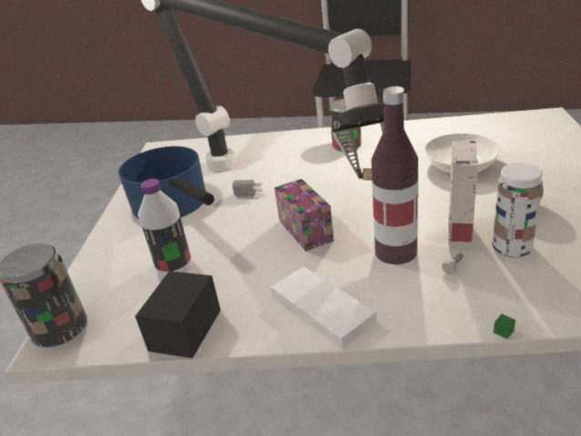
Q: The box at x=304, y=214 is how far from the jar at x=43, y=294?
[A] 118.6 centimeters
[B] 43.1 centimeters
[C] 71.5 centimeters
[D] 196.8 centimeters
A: [B]
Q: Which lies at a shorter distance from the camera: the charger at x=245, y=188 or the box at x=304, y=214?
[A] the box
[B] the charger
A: [A]
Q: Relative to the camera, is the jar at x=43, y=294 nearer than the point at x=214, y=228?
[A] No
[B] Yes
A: [B]
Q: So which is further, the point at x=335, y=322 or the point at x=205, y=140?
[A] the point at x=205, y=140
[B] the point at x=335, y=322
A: [A]
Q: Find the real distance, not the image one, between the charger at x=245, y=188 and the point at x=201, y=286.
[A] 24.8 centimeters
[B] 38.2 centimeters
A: [B]
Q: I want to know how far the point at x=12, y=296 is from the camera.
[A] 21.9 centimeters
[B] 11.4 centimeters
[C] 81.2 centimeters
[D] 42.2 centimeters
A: [C]
